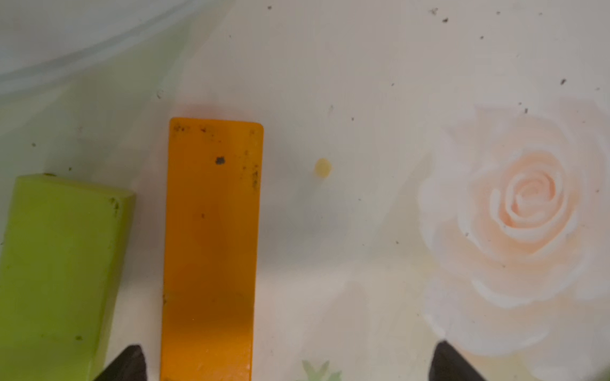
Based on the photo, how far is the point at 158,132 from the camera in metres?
0.120

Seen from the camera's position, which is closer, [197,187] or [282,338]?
[197,187]

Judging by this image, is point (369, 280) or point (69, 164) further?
point (369, 280)

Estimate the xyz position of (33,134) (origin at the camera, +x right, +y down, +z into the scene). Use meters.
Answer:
(-0.088, -0.017, 0.112)

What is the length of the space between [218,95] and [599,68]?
0.161 m

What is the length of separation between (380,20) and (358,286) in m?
0.095

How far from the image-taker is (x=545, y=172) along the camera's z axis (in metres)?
0.154

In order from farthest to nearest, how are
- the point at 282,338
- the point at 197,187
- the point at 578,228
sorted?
the point at 578,228, the point at 282,338, the point at 197,187

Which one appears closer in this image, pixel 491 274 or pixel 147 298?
pixel 147 298

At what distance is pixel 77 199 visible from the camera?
10.5 centimetres

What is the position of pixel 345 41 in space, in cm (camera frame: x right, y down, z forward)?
(1.4, -5.2, 13.1)

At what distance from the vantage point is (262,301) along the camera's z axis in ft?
0.436

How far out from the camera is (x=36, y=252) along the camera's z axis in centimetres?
10.4

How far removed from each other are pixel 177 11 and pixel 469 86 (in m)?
0.113

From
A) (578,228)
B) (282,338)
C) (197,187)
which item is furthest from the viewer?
(578,228)

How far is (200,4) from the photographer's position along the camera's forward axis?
119 mm

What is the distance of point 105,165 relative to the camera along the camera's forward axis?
118mm

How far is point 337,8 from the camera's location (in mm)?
129

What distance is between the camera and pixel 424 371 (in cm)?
15.0

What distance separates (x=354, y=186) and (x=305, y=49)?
0.166 feet

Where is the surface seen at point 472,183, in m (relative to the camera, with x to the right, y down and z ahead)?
(0.067, -0.003, 0.147)

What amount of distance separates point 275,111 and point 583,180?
0.135 m

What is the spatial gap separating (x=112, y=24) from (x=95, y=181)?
0.049m
